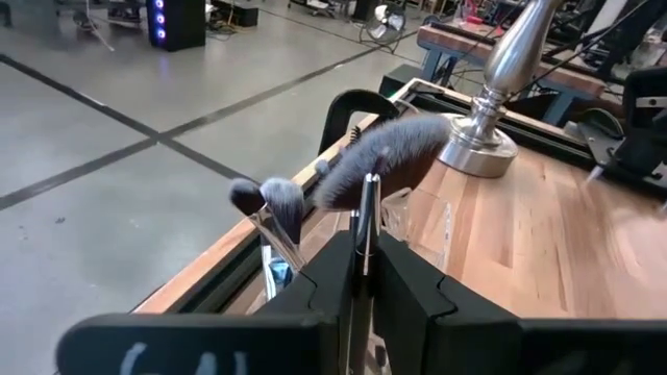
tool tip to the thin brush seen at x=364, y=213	19 millimetres
